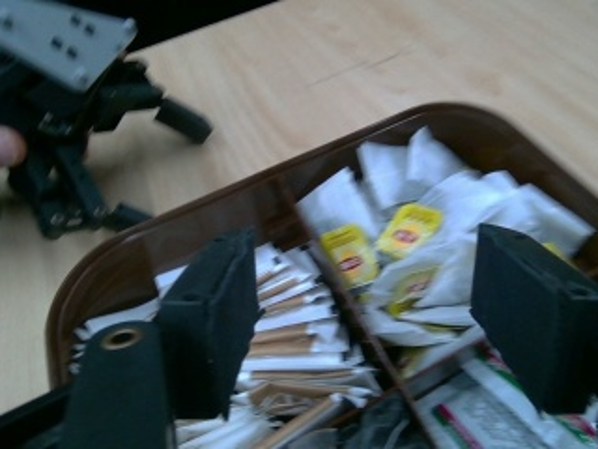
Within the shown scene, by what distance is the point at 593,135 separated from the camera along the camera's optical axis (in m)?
0.279

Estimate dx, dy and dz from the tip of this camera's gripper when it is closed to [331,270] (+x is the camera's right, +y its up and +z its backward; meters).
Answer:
(-0.001, -0.017, -0.096)

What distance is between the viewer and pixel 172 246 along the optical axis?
0.229m

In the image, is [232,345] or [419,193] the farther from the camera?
[419,193]

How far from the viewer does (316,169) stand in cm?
23.1

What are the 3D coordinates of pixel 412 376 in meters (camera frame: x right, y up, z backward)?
(0.047, -0.064, -0.167)

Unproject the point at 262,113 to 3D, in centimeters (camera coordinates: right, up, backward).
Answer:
(-3.0, 9.4, -34.6)

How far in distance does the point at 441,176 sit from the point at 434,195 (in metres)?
0.021

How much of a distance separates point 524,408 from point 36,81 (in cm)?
28.6

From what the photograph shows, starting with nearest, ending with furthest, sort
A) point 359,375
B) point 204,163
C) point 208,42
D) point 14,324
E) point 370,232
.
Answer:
point 359,375 → point 370,232 → point 14,324 → point 204,163 → point 208,42

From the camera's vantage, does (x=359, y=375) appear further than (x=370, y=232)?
No

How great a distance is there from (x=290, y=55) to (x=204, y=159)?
0.143 meters

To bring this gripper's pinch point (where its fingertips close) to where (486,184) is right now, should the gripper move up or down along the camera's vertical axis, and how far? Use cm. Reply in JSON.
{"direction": "up", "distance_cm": 2.8}

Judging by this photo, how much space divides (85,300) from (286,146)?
0.175 m

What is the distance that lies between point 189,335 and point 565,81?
36.5 cm

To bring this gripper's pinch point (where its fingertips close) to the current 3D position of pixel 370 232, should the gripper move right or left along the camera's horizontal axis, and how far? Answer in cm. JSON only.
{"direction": "right", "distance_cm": 2.0}

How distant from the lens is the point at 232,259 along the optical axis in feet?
0.294

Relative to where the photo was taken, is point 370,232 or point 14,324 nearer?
point 370,232

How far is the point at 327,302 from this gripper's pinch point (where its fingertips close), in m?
0.095

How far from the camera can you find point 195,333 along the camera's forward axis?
0.239ft

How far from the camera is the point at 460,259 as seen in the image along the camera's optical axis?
0.611 ft

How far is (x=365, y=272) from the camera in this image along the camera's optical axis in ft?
0.693

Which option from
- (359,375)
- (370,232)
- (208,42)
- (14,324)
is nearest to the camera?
(359,375)

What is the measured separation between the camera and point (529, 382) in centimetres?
7.7

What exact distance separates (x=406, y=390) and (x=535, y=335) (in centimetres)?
9.3

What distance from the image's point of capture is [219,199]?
21.9cm

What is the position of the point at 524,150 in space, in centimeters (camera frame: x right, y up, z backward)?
(12.1, 4.0, -20.8)
